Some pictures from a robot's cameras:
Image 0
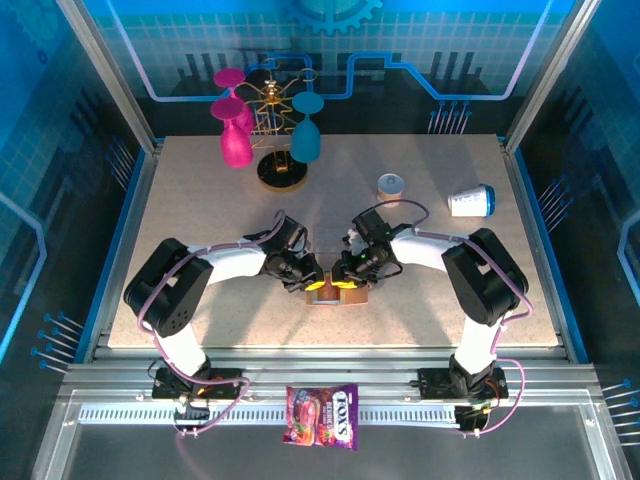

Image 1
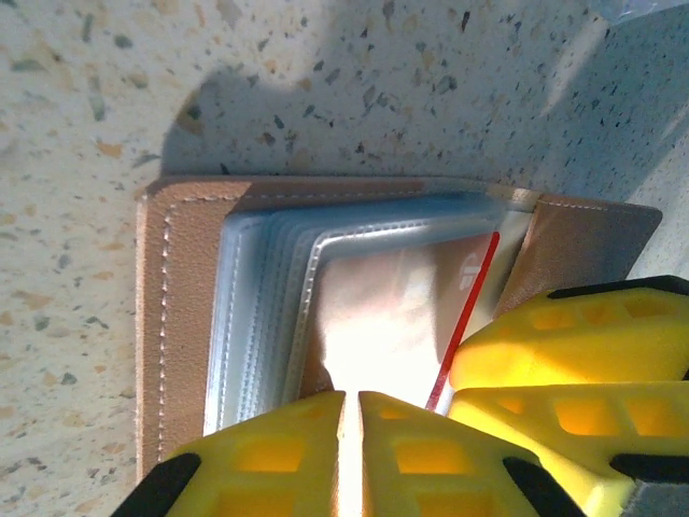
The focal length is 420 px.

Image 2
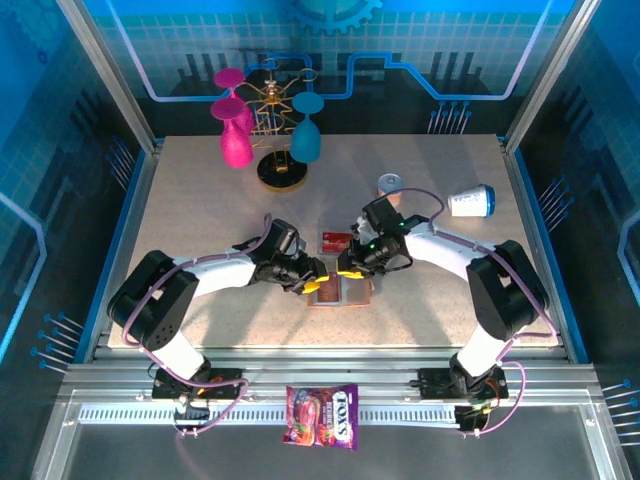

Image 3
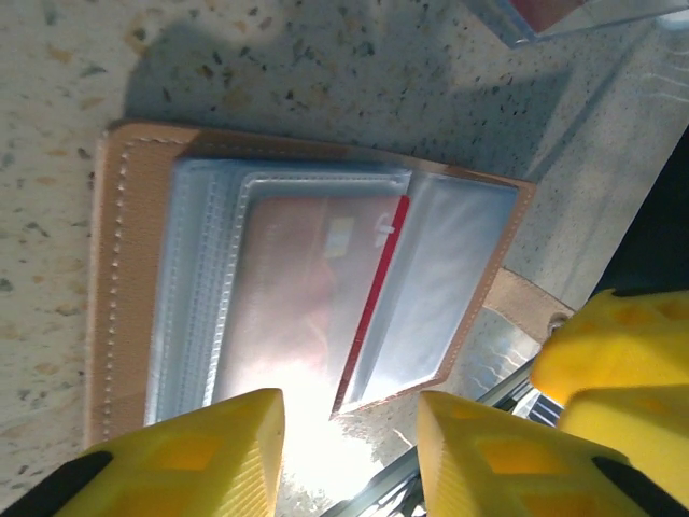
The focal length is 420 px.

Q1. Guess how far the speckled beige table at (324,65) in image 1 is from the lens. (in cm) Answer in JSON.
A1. {"estimate_cm": 6.9}

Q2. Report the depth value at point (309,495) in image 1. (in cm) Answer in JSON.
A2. {"estimate_cm": 5.4}

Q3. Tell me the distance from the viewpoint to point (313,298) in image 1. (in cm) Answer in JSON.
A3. {"estimate_cm": 7.5}

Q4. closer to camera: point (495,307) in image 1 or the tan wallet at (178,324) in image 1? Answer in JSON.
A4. {"estimate": "tan wallet at (178,324) in image 1"}

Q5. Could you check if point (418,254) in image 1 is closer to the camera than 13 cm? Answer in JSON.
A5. {"estimate": true}

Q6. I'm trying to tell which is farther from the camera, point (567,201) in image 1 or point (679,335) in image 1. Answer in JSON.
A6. {"estimate": "point (567,201) in image 1"}

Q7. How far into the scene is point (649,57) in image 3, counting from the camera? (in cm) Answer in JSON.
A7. {"estimate_cm": 26.3}

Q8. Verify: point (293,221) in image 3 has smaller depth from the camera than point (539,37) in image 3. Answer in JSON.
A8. {"estimate": true}

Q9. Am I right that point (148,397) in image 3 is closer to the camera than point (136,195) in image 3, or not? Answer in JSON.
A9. {"estimate": false}

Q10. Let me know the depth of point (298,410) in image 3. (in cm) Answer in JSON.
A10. {"estimate_cm": 13.1}

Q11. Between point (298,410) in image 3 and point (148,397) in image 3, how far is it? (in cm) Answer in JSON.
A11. {"estimate_cm": 5.1}

